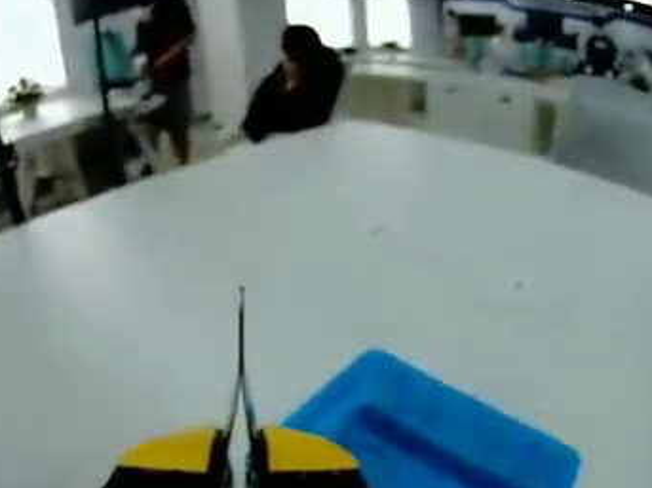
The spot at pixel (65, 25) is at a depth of 320.7 cm.
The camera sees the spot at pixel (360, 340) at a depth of 35.9 cm.
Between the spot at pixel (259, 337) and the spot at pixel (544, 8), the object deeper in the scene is the spot at pixel (544, 8).
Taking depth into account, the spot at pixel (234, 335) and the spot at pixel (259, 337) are 2.3 cm apart.
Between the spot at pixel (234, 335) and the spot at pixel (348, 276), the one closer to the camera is the spot at pixel (234, 335).
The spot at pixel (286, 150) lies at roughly 90.1 cm from the camera.
